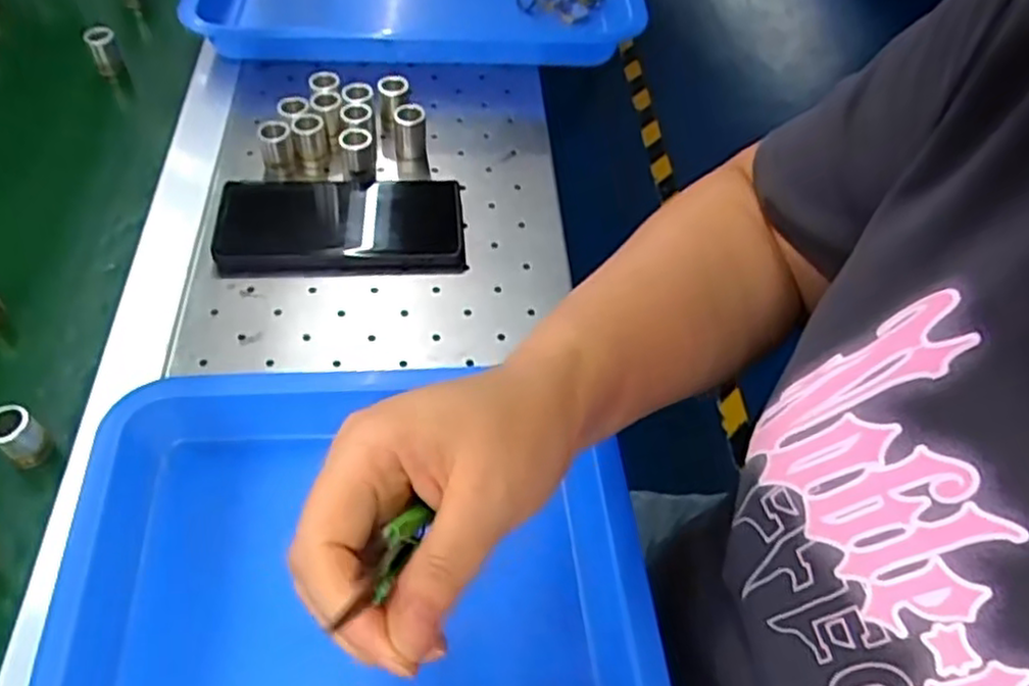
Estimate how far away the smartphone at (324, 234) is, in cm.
48.2
